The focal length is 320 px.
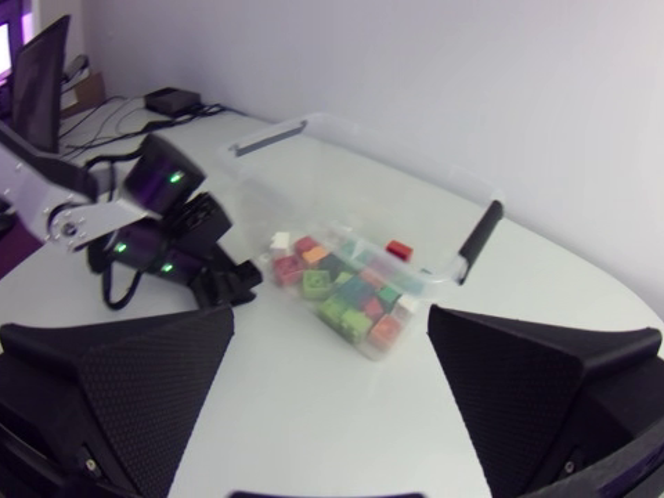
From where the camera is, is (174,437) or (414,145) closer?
(174,437)

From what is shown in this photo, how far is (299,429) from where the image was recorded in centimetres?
28.1

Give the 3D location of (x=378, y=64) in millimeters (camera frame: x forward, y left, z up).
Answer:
(570, -96, 383)

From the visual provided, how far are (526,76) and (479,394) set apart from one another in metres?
0.57

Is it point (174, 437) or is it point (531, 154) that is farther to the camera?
point (531, 154)

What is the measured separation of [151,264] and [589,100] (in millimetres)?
685

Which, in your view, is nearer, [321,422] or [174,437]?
[174,437]

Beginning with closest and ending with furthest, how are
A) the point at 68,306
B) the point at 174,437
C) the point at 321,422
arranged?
the point at 174,437, the point at 321,422, the point at 68,306

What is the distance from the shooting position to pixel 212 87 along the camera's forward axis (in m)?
0.90

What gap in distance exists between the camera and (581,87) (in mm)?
357

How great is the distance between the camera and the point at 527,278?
0.45 metres

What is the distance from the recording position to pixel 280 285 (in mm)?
408

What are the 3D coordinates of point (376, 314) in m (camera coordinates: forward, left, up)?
(0.283, -0.041, -0.060)

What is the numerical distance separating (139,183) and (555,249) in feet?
2.21

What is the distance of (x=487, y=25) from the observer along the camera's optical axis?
39.9 centimetres

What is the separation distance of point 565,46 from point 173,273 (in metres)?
0.67

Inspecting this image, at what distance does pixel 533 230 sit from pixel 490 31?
408 mm

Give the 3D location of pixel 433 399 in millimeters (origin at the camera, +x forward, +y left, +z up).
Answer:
(312, -113, -169)

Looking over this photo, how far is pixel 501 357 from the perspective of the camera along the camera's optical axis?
0.204 ft

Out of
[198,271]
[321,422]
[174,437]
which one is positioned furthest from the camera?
[198,271]

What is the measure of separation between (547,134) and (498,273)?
27.5cm

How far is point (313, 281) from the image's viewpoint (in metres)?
0.33

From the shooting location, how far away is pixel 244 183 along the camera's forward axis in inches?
11.41
